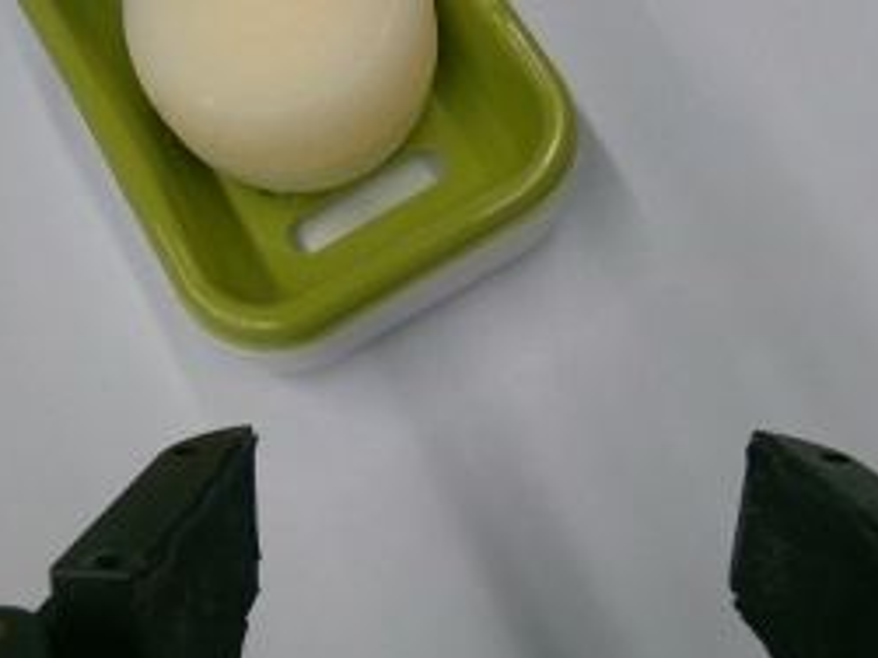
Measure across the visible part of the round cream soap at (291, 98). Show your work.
Actual span ≈ 5.8 cm
Edges: (148, 98), (425, 98)
Span in the image = 425 - 148 = 277 px
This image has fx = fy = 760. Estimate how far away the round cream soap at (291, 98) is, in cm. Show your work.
Depth = focal length * actual span / span in the image = 760 * 5.8 / 277 = 15.9 cm
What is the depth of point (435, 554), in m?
0.180
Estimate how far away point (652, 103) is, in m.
0.196
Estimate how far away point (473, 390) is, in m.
0.186
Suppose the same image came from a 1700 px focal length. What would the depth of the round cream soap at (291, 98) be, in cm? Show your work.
Depth = focal length * actual span / span in the image = 1700 * 5.8 / 277 = 35.6 cm
